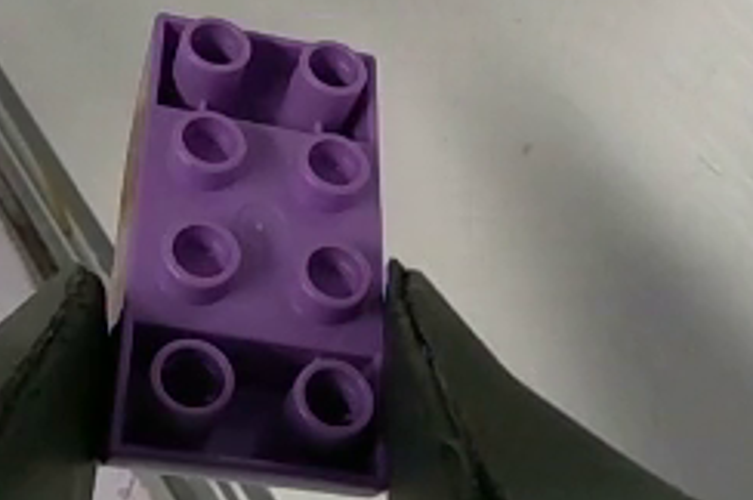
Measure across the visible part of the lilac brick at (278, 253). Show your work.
Physical span ≈ 3.1 cm
Opposite edges: (122, 248), (384, 257)
Apparent span = √((384 - 122)² + (257 - 248)²) = 262 px
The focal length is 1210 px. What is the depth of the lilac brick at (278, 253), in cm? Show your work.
Distance from the camera = focal length × physical span / apparent span = 1210 × 3.1 / 262 = 14.3 cm
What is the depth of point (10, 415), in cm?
9.6
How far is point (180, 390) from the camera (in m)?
0.132
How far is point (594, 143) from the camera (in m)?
0.275
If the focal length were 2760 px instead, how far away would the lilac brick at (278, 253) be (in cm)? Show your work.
Distance from the camera = focal length × physical span / apparent span = 2760 × 3.1 / 262 = 32.7 cm
